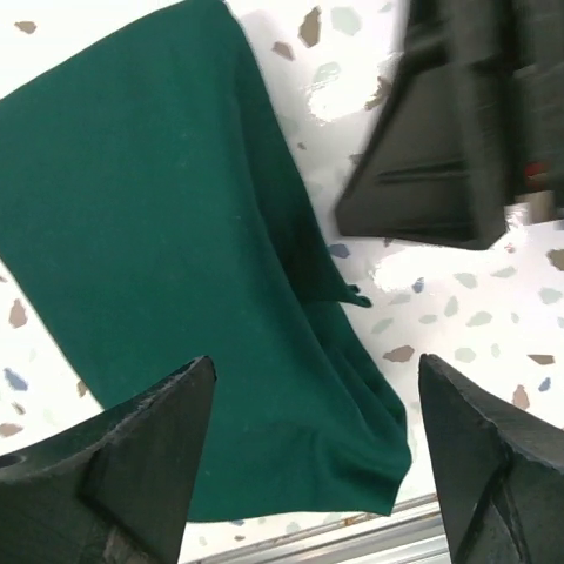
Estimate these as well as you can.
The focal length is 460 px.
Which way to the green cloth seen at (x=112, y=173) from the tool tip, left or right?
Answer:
Left.
